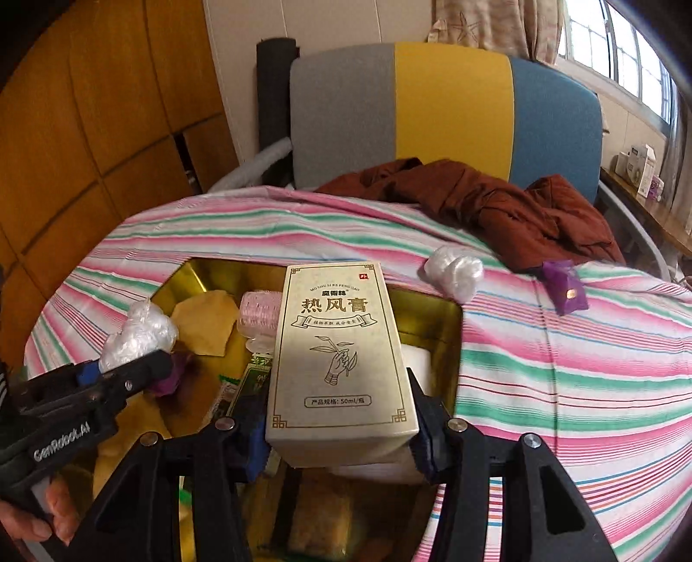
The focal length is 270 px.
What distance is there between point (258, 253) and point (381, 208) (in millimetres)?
176

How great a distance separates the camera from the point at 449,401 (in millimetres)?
131

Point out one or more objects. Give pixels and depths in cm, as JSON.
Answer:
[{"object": "cream carton", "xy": [341, 363], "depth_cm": 9.8}, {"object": "purple sachet", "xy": [565, 287], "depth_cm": 21.0}, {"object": "rust-brown garment", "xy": [497, 202], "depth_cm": 26.1}]

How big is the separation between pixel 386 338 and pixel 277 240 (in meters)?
0.271

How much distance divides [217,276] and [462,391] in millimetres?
253

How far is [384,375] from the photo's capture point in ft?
0.307

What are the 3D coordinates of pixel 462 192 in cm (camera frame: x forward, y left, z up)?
(29.5, -15.9, 14.1)

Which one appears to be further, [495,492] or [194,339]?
[194,339]

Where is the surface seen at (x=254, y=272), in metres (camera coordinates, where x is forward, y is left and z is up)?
(0.234, 0.079, 0.027)

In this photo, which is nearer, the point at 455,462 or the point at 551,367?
the point at 455,462

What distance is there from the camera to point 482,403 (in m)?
0.167

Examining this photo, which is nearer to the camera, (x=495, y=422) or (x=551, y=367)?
(x=495, y=422)

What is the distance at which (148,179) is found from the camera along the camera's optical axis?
742 mm

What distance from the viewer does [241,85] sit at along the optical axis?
90.0 centimetres

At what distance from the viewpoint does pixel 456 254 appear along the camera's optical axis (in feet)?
0.780

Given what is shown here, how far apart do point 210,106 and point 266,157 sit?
2.117ft

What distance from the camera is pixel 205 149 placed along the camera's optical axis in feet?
3.214

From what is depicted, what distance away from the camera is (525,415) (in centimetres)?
15.3
